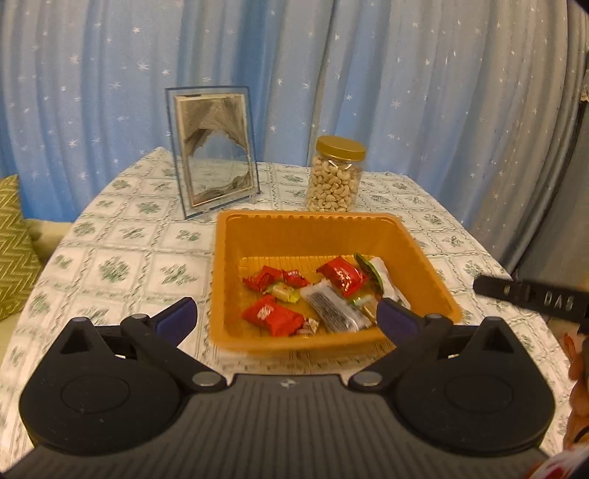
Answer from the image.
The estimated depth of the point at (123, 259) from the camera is 13.9 inches.
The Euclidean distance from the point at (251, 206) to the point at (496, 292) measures 17.4 inches.
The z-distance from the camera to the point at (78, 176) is 27.1 inches.
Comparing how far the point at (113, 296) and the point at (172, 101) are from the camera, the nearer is the point at (113, 296).
